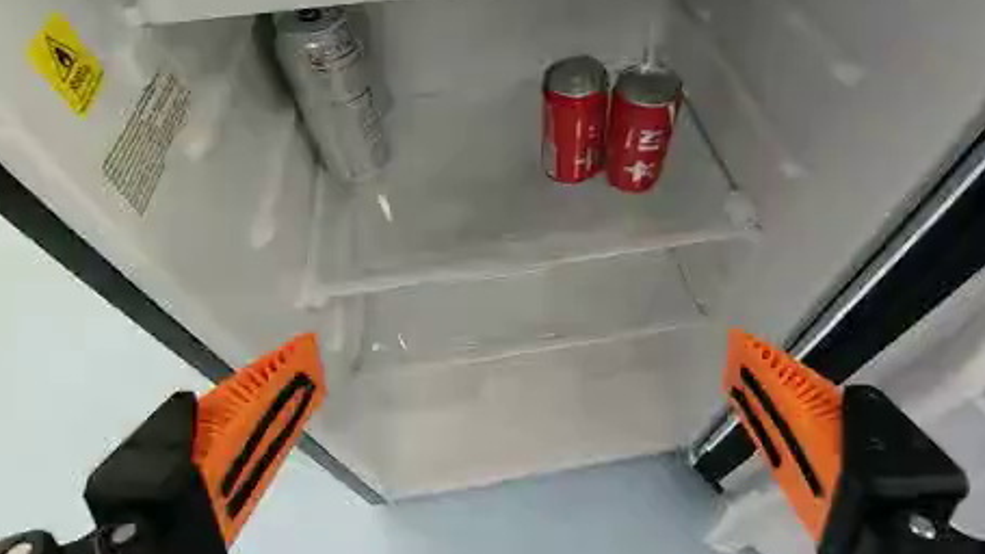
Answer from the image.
> Quick check: the red drink can near (576, 81) wider than 100 mm?
no
> what length is the red drink can near (576, 81)
107 mm
